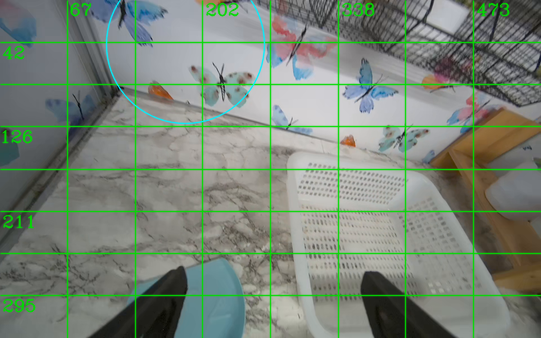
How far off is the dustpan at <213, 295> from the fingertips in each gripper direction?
left by 8.7 cm, down by 18.4 cm and forward by 10.8 cm
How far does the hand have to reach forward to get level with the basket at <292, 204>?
16.9 cm
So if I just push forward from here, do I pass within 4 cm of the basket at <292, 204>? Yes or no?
no
